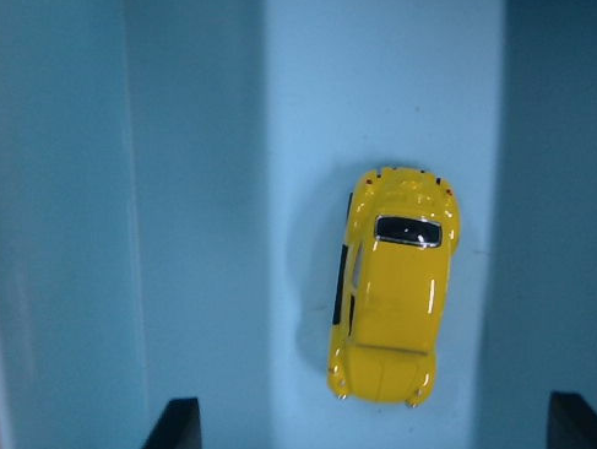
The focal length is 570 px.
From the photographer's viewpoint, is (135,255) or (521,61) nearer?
(521,61)

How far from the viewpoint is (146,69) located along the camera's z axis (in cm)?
23.8

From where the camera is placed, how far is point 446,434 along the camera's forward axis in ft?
0.911

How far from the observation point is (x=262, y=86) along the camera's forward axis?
0.239m

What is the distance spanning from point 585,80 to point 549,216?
0.200 ft

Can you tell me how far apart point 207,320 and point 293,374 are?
0.157 feet

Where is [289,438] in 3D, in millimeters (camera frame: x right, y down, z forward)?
(-4, 103, 280)

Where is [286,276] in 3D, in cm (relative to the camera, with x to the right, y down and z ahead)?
(-0.5, 2.3, 25.8)

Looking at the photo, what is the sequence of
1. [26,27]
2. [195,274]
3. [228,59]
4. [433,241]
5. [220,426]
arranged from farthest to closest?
1. [220,426]
2. [195,274]
3. [228,59]
4. [433,241]
5. [26,27]

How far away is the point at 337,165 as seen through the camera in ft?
0.809

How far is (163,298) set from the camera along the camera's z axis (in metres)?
0.262

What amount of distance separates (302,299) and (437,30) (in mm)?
132

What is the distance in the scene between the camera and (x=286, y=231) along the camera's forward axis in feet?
0.830

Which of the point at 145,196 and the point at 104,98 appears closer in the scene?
the point at 104,98

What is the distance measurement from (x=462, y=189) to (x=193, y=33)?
0.438 ft

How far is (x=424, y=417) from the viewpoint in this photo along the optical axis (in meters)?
0.276

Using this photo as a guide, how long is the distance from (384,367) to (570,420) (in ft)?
0.363

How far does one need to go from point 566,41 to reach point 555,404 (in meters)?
0.160

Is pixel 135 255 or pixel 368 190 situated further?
pixel 135 255

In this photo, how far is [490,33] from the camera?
0.756 ft

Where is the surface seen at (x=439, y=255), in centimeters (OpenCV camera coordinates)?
(5.4, 1.2, 21.6)

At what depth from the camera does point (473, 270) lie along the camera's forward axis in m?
0.257

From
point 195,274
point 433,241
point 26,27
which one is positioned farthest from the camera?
point 195,274
